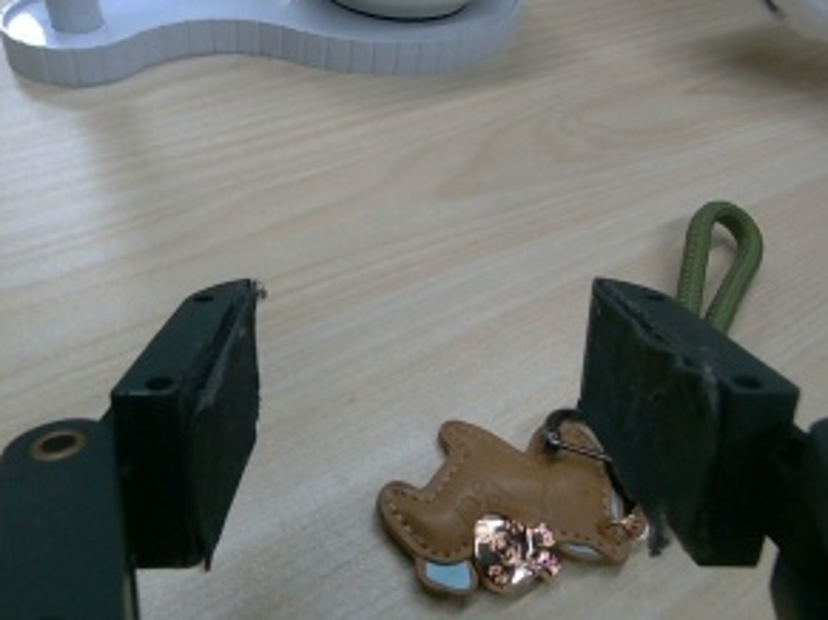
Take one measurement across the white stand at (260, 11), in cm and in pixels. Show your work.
True span ≈ 22.5 cm
Endpoints: (1, 11), (516, 11)
Span in pixels = 516 - 1 = 515 px
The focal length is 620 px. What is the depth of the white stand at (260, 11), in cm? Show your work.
Depth = focal length × true span / span in pixels = 620 × 22.5 / 515 = 27.1 cm
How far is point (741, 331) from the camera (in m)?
0.183
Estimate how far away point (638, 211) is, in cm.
21.9
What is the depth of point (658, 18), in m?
0.347
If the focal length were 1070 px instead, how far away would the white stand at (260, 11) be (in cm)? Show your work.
Depth = focal length × true span / span in pixels = 1070 × 22.5 / 515 = 46.7 cm
